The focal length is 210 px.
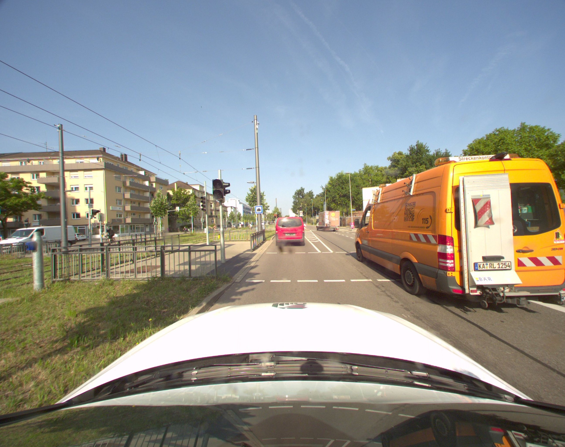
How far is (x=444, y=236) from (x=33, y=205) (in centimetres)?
4460

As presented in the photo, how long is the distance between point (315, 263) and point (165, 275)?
15.8ft

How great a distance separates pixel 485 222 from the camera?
317 centimetres

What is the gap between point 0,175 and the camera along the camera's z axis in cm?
2771

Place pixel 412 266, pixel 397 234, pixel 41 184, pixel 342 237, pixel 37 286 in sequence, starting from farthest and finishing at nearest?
pixel 41 184
pixel 342 237
pixel 37 286
pixel 397 234
pixel 412 266

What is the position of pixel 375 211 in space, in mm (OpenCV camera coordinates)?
(2734, -324, 6503)

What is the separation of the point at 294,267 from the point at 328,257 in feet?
7.21

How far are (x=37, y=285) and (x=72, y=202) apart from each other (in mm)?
53503

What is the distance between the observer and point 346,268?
697cm

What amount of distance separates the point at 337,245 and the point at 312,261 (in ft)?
18.2

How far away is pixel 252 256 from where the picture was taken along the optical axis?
31.1 ft

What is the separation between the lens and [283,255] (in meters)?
9.87

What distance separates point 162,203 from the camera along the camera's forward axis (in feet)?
85.2

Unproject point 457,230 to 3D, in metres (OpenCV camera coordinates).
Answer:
(2.68, 0.13, 3.31)

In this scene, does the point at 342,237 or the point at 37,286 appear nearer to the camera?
the point at 37,286

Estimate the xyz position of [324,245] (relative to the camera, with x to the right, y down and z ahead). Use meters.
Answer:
(2.41, 1.45, 13.46)

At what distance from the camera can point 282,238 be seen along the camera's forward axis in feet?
42.1

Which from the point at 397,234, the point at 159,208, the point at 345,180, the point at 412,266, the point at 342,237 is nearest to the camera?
the point at 412,266

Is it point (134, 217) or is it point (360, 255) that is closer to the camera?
point (360, 255)

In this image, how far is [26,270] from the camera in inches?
324

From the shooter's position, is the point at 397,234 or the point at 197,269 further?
the point at 197,269

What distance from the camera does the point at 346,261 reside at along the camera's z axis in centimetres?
805

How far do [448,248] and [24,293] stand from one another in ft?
28.4
